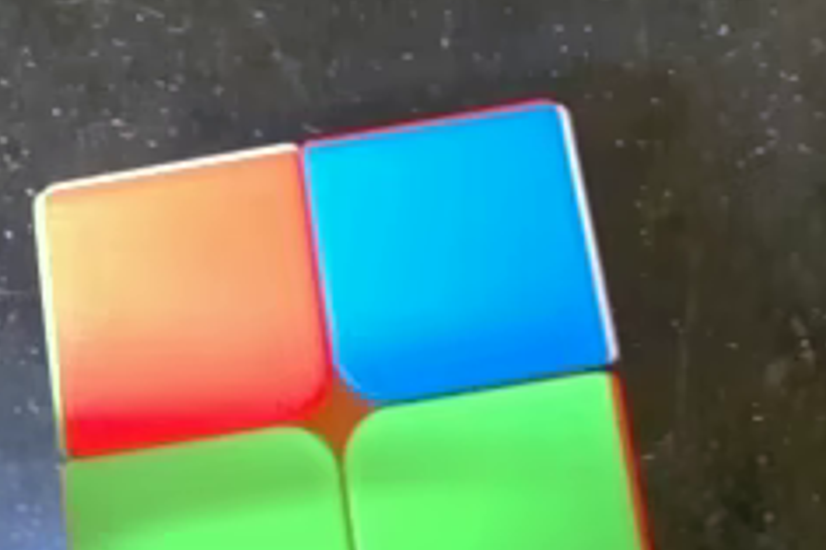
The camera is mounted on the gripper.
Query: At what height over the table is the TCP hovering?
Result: 4.6 cm
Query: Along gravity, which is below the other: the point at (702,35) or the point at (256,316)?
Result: the point at (702,35)
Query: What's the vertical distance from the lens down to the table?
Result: 15.0 cm
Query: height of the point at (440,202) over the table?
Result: 4.8 cm
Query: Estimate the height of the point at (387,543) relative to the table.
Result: 4.9 cm
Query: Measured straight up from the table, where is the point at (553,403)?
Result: 4.8 cm
